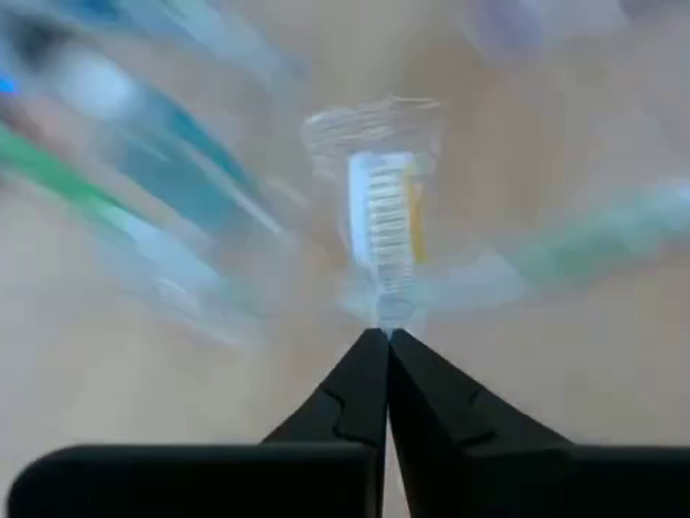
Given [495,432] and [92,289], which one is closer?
[495,432]

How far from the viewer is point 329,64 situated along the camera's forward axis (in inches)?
10.68

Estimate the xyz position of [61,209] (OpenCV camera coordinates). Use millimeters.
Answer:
(-189, -33, 306)

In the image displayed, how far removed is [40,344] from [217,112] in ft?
0.562

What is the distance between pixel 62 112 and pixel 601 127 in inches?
14.37

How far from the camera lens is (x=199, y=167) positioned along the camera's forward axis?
27.4cm

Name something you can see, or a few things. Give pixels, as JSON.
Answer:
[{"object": "wrapped toothbrush", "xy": [380, 229]}]

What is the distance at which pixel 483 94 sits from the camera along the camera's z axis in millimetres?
226

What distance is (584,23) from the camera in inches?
8.72

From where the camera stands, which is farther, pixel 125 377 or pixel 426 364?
pixel 125 377

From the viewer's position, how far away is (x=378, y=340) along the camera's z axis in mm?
98

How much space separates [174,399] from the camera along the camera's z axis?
0.217 meters

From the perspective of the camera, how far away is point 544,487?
3.9cm

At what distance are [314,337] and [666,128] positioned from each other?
0.552ft

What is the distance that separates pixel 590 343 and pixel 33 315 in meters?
0.295

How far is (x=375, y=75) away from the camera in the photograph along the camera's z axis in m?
0.255

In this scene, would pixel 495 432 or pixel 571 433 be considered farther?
pixel 571 433

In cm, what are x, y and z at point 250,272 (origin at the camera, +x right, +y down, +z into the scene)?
(-4.7, 0.7, 23.1)
